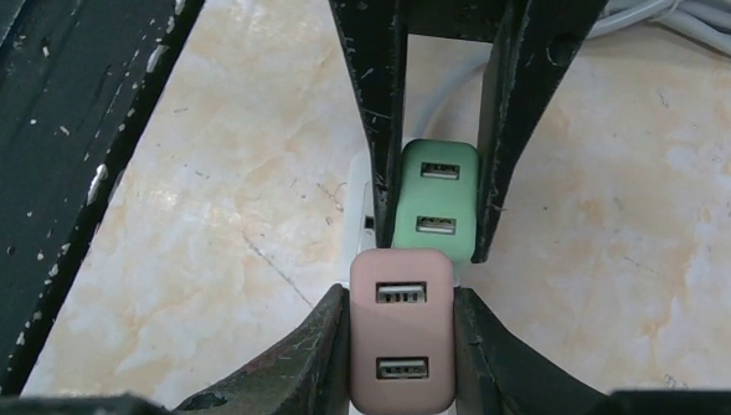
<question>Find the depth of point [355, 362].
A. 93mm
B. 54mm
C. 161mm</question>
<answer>A</answer>
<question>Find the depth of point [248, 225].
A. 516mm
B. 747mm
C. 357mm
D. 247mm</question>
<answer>D</answer>
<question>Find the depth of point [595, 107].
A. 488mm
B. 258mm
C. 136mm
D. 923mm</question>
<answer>B</answer>
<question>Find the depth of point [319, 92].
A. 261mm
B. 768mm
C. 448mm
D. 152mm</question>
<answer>A</answer>
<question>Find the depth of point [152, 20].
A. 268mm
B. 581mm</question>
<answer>A</answer>
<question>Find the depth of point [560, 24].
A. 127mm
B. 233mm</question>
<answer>A</answer>
